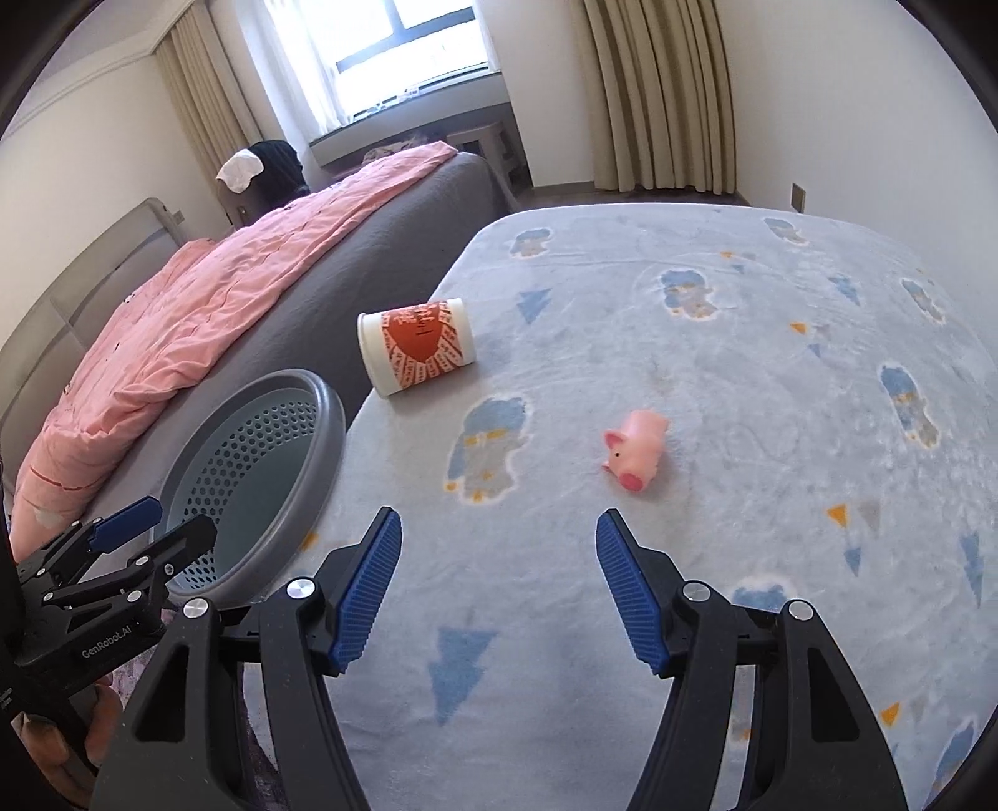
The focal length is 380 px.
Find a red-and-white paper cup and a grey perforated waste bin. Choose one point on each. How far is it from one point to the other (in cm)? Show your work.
Red-and-white paper cup: at (410, 344), depth ≈ 26.9 cm
Grey perforated waste bin: at (261, 463), depth ≈ 42.0 cm
Gap in the image plane ≈ 26.5 cm
Depth gap = 42.0 - 26.9 = 15.1 cm
Distance = √(gap in the image plane² + depth gap²) = √(26.5² + 15.1²) = 30.5 cm
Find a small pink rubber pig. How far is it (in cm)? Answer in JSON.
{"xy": [635, 446], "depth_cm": 19.0}
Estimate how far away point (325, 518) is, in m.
0.246
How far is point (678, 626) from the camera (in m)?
0.067
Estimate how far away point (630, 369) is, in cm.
26.6
